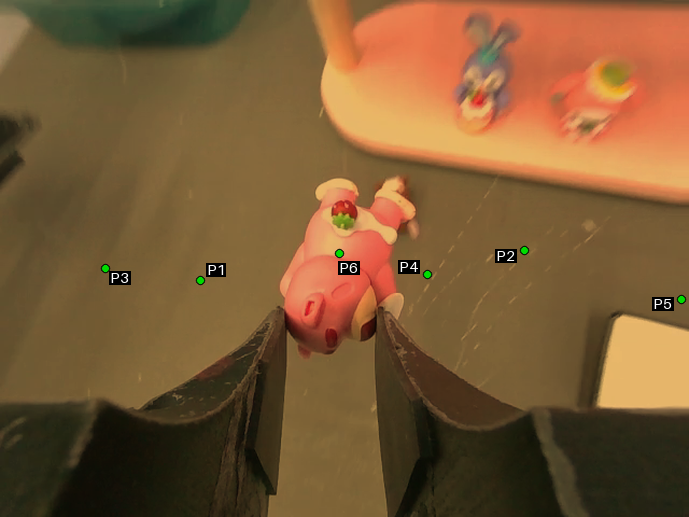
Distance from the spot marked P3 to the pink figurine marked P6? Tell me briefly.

Best guess: 368 mm.

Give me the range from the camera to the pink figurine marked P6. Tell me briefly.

Maybe 145 mm.

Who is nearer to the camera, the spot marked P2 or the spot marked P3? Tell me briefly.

The spot marked P2, by the look of it.

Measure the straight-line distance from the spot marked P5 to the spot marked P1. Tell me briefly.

Around 385 mm.

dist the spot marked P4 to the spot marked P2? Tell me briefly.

~79 mm

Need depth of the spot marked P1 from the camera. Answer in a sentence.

I'd estimate 392 mm.

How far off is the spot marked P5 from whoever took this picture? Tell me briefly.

Roughly 295 mm.

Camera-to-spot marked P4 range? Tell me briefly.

345 mm.

